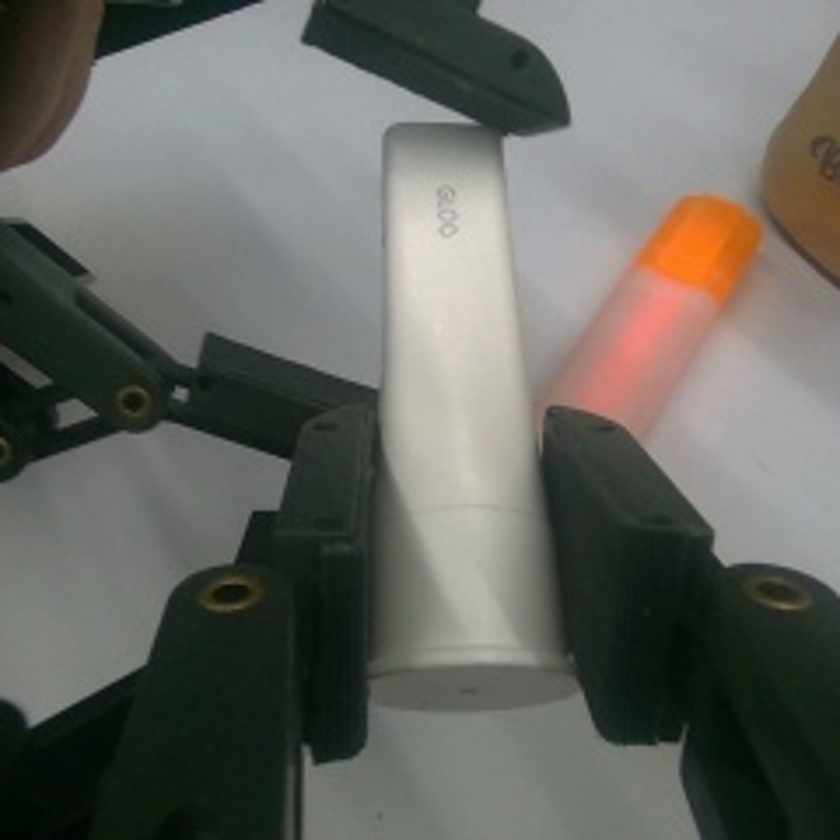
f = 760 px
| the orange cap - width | 25 mm |
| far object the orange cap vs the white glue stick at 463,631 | the orange cap |
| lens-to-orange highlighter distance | 191 mm |
